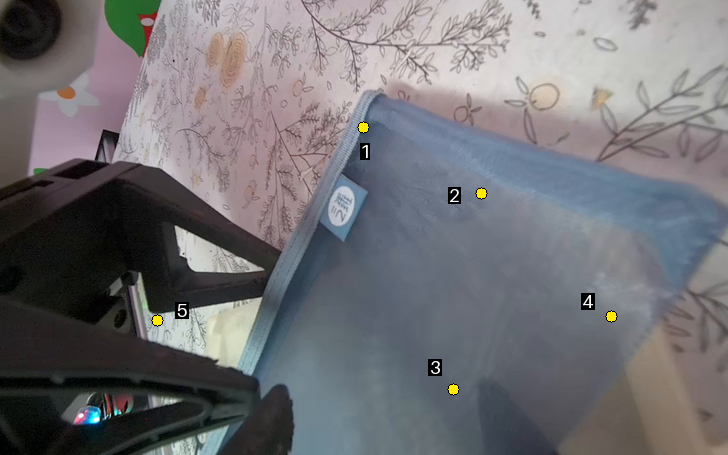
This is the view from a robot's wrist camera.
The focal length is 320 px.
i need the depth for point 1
0.140 metres
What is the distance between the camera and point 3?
0.105 metres
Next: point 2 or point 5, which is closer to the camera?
point 2
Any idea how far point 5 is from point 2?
0.303 metres
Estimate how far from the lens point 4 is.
0.078 metres
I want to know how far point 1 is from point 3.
0.103 metres
